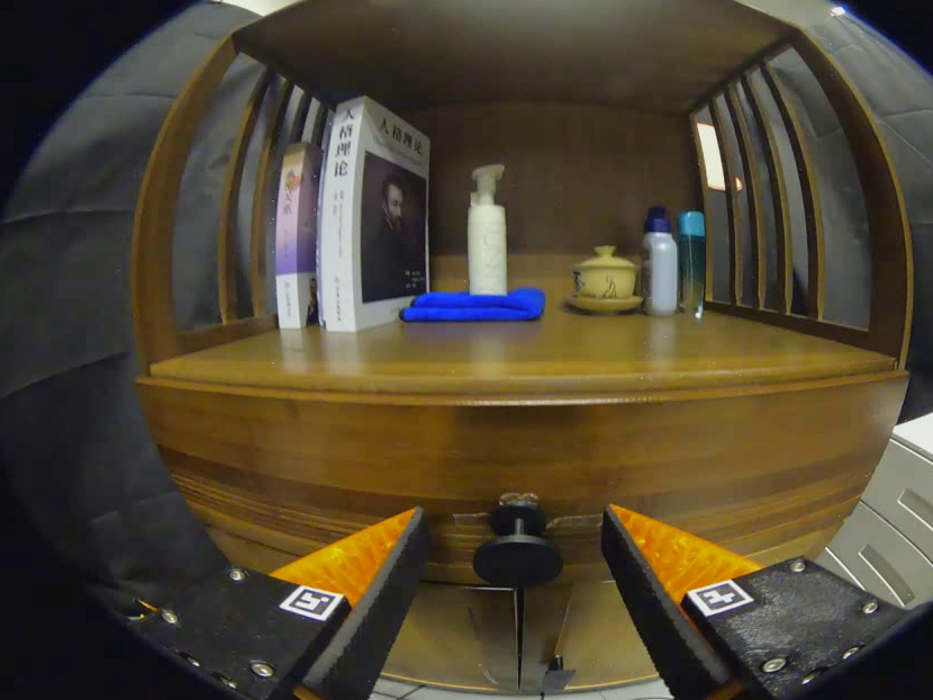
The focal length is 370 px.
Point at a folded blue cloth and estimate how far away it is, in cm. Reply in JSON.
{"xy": [476, 305], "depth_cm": 33.3}
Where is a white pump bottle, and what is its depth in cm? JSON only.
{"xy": [487, 231], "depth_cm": 36.1}
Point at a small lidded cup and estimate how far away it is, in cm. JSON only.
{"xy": [605, 276], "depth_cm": 35.0}
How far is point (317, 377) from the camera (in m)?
0.156
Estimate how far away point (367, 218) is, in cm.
28.5
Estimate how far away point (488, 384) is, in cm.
15.0
